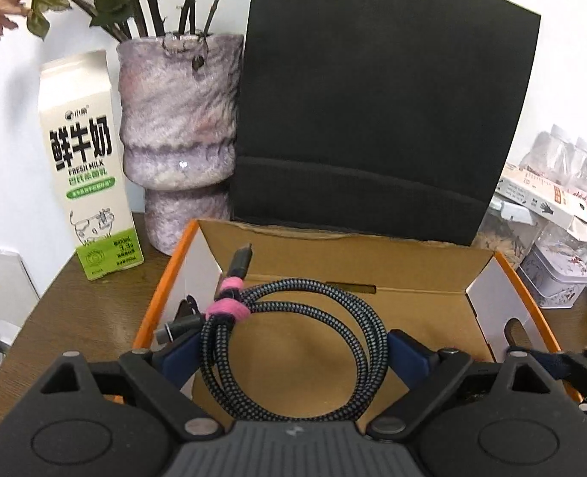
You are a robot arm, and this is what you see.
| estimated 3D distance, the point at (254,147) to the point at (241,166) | 23 millimetres |
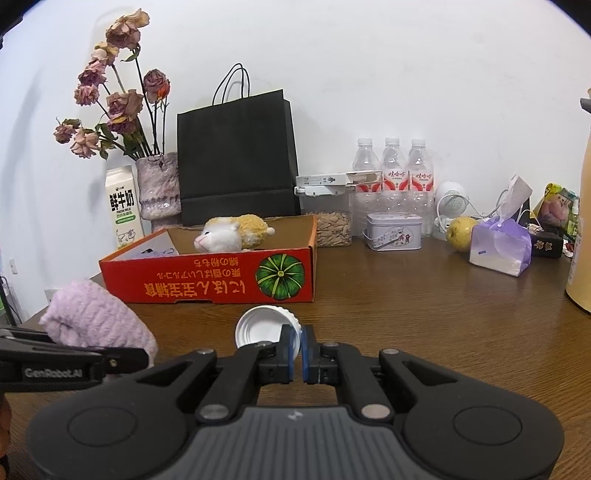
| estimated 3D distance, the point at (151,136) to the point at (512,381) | 797 millimetres |
